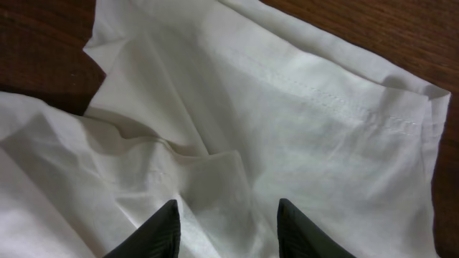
Query: Compute the distance along the gripper's forward axis from the finger tips to the white cloth at (x=262, y=114).
a) 4 centimeters b) 8 centimeters c) 2 centimeters
Result: a
Query: Does the white cloth at (x=262, y=114) sit on the left-hand side of the gripper in this picture?
a) Yes b) No
Result: b
